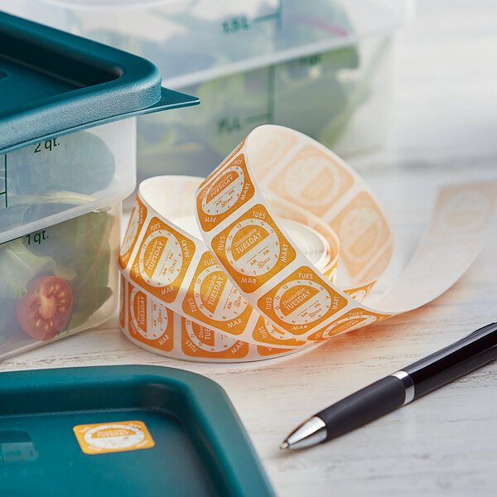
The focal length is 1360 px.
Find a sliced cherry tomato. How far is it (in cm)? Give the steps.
Location: (45, 307)
Edges: (32, 337), (59, 277)
Span in pixels = sqrt((59 - 32)^2 + (337 - 277)^2) = 66 px
True span: about 2.5 cm
Depth = focal length * true span / span in pixels = 1360 * 2.5 / 66 = 51.5 cm
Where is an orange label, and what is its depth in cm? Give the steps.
Location: (253, 248)
Edges: (250, 292), (258, 204)
Span in pixels = sqrt((258 - 250)^2 + (292 - 204)^2) = 88 px
True span: about 3.3 cm
Depth = focal length * true span / span in pixels = 1360 * 3.3 / 88 = 51.0 cm
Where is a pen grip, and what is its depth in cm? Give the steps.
Location: (363, 406)
Edges: (326, 426), (403, 385)
Span in pixels = sqrt((403 - 326)^2 + (426 - 385)^2) = 87 px
True span: about 3.1 cm
Depth = focal length * true span / span in pixels = 1360 * 3.1 / 87 = 48.5 cm
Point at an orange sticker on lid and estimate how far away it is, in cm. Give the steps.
Location: (113, 436)
Edges: (76, 437), (151, 436)
Span in pixels = sqrt((151 - 76)^2 + (437 - 436)^2) = 75 px
True span: about 2.6 cm
Depth = focal length * true span / span in pixels = 1360 * 2.6 / 75 = 47.1 cm
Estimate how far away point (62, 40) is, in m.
0.546
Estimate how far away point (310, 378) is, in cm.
51.6
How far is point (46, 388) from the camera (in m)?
0.494
